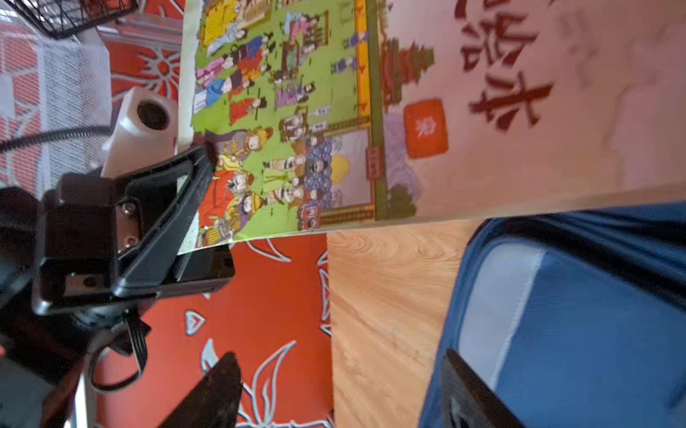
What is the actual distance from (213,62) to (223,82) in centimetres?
1.9

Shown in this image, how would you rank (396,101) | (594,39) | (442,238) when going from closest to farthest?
(594,39), (396,101), (442,238)

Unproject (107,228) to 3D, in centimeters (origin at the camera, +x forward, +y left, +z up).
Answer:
(16.6, 14.1, -0.8)

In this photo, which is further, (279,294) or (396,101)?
(279,294)

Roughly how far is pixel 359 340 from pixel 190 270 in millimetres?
365

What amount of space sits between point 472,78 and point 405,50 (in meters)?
0.030

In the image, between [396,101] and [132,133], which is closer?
[396,101]

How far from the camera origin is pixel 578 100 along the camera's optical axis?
0.078 metres

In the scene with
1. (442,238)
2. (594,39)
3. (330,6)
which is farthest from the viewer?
(442,238)

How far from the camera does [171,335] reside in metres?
0.513

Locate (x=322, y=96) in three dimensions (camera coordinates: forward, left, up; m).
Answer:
(0.125, 0.010, 0.050)

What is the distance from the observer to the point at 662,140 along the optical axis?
7.0 cm

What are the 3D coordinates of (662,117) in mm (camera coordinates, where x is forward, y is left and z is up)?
(70, -80, 23)

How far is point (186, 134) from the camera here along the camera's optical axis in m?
0.168

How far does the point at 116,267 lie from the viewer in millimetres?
155

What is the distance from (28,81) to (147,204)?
1.441 ft

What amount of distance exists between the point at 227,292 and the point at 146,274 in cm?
42.9

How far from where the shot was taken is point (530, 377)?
173 millimetres

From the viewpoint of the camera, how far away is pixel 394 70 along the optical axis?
110 mm

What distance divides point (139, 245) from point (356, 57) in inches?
5.78

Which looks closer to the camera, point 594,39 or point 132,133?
point 594,39

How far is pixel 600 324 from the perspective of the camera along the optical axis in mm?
140

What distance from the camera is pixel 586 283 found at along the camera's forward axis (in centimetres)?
14.2
